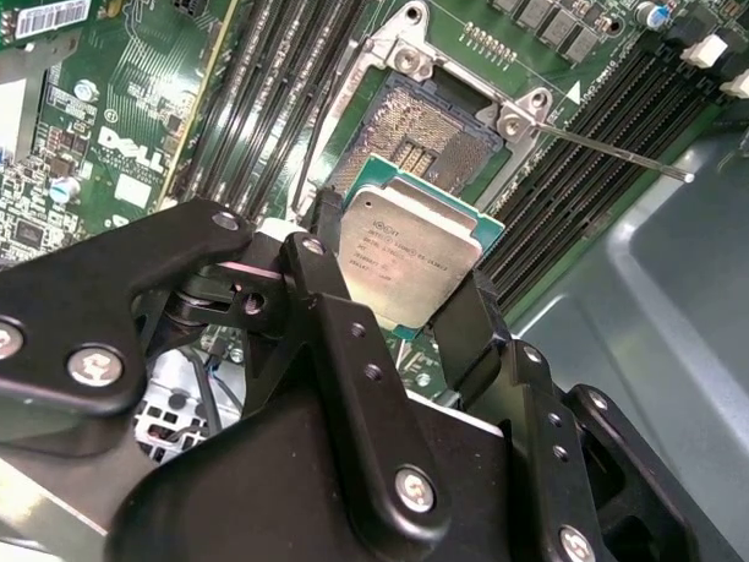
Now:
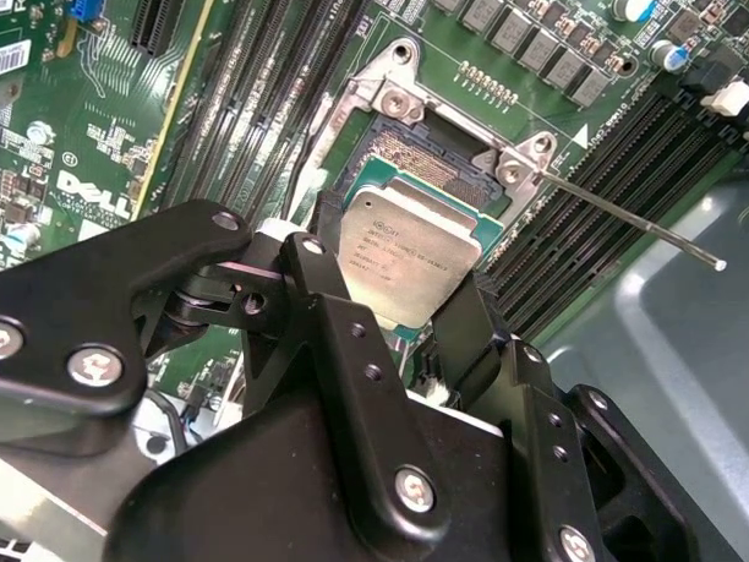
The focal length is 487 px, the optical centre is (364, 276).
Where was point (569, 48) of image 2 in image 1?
[562, 9]
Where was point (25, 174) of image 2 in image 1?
[69, 130]
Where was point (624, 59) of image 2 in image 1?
[612, 19]
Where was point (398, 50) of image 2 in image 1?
[409, 12]
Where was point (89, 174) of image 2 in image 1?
[128, 130]
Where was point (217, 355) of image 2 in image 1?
hidden
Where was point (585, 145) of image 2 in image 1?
[578, 100]
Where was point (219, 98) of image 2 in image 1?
[248, 57]
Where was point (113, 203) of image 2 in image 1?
[148, 158]
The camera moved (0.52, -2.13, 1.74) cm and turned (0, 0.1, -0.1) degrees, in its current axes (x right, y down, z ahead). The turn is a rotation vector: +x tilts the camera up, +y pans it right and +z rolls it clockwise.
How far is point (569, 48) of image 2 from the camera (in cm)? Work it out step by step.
Same point in image 1: (562, 9)
Lens distortion: small
Corrected for the turn = (562, 9) rotated by (0, -0.1, 0.1) degrees = (561, 10)
Shift in y = 10 − 48 = -38 px
Pixels from centre = 10 − 276 = -266 px
Depth = (focal length × move down − pixels from centre × move ahead) / shift = (487 × (-2.13) − (-266) × 1.74) / (-38) = (-1037.31 − (-462.84)) / (-38) = -574.47 / (-38) = 15.1 cm
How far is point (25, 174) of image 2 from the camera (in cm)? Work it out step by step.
Same point in image 1: (69, 130)
Lens distortion: small
Corrected for the turn = (69, 130) rotated by (0, -0.1, 0.1) degrees = (68, 129)
Shift in y = 129 − 174 = -45 px
Pixels from centre = 129 − 276 = -147 px
Depth = (focal length × move down − pixels from centre × move ahead) / shift = (487 × (-2.13) − (-147) × 1.74) / (-45) = (-1037.31 − (-255.78)) / (-45) = -781.53 / (-45) = 17.4 cm
